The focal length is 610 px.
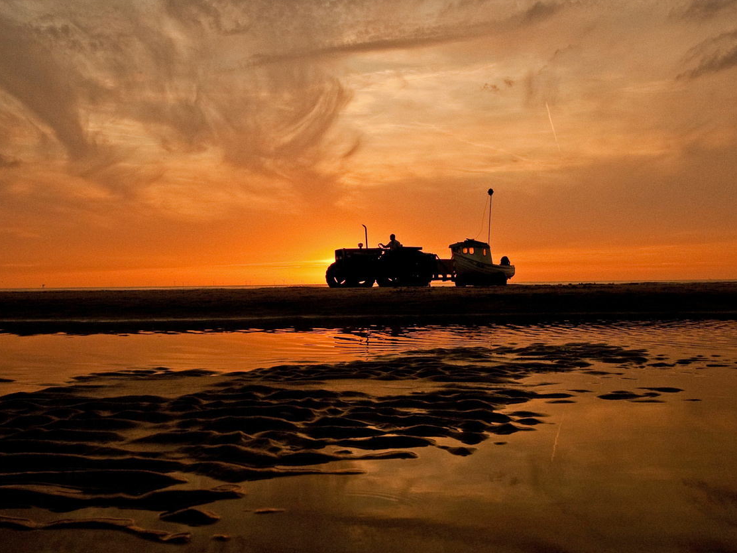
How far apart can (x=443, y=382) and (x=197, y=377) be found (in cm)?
343

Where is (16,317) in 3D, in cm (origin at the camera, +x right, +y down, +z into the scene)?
(-1334, 156, 2284)

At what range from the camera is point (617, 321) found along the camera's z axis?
19945 mm

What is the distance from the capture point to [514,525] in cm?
343

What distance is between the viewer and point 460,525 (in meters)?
3.44

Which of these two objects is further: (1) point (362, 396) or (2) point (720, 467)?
(1) point (362, 396)

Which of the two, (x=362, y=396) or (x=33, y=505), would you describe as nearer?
(x=33, y=505)

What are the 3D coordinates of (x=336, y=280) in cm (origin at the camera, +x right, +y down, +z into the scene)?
(-270, 32, 5073)

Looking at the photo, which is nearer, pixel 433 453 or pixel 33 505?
pixel 33 505

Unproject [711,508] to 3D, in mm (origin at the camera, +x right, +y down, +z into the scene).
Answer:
(2006, 1361, 3662)

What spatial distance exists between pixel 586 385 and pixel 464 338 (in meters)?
6.48

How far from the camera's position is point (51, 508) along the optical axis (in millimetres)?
3648

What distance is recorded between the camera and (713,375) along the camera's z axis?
8451 millimetres

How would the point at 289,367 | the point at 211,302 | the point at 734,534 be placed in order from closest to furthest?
the point at 734,534, the point at 289,367, the point at 211,302

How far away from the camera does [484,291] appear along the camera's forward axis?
35657mm

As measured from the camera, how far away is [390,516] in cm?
358

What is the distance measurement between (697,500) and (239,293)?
37642 mm

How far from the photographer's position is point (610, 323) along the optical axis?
19.0m

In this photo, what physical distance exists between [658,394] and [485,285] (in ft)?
150

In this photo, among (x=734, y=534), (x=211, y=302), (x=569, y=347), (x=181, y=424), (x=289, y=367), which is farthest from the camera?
(x=211, y=302)

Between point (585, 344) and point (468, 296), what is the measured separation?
17862 mm

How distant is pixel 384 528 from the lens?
11.2 feet

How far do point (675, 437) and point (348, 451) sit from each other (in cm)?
276
